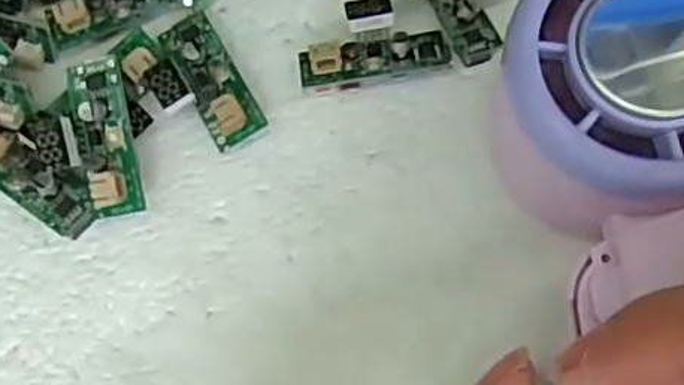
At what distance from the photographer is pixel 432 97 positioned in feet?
0.749

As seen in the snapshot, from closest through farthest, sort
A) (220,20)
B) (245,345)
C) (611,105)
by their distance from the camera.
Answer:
(611,105) < (245,345) < (220,20)

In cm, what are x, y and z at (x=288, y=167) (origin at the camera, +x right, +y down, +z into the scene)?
(-1.4, -0.7, 22.7)

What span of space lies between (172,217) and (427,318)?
69mm

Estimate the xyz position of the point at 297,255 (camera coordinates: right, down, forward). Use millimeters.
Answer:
(-11, 16, 222)

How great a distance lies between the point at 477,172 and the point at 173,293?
3.23 inches

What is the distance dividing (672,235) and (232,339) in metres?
0.105

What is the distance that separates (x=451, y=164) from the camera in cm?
22.6

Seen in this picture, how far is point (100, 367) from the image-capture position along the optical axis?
21.8 cm

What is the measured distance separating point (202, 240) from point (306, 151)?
0.035 metres

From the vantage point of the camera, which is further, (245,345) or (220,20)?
(220,20)

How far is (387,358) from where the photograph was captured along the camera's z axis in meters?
0.215

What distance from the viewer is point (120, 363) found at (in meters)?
0.218

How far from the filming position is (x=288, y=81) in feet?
0.762

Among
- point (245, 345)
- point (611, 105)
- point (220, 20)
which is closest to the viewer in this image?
point (611, 105)

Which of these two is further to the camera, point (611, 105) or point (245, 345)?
point (245, 345)

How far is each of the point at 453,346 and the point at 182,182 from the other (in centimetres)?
7.9

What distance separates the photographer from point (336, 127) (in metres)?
0.228

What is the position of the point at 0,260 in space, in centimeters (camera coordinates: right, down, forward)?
(-8.6, 1.7, 22.6)

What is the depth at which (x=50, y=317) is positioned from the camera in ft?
0.727

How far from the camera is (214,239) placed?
22.3cm
